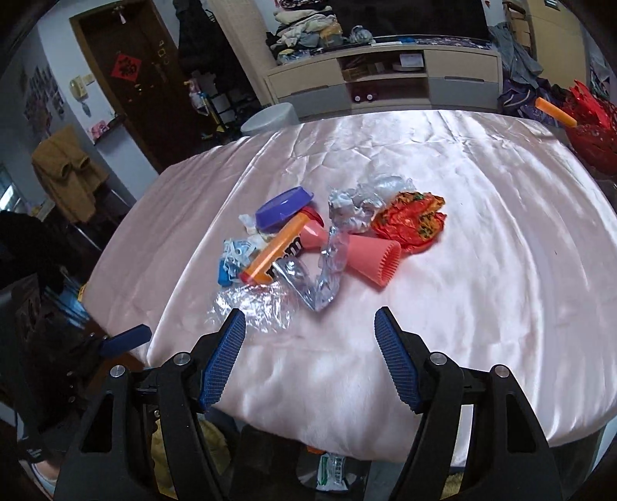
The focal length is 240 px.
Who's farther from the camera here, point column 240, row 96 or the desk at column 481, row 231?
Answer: Point column 240, row 96.
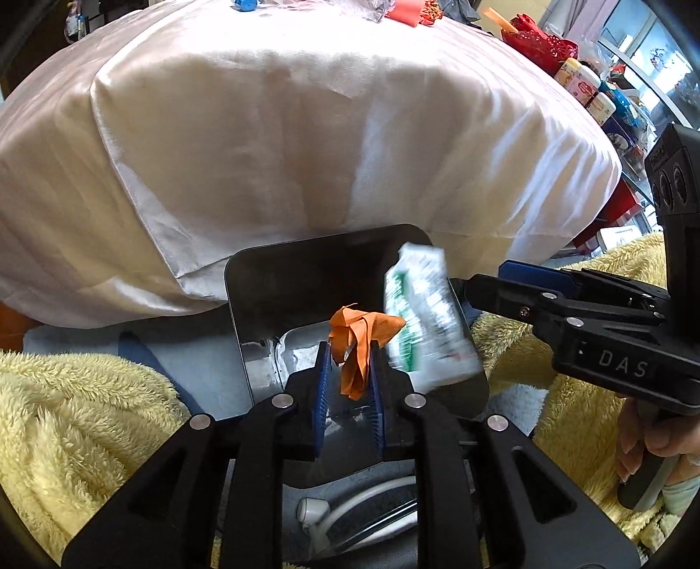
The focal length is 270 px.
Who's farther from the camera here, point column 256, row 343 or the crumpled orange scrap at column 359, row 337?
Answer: Point column 256, row 343.
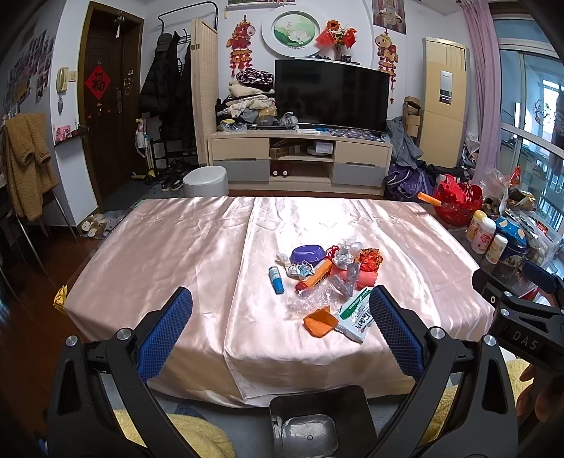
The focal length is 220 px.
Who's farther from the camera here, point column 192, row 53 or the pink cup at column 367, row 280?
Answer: Point column 192, row 53.
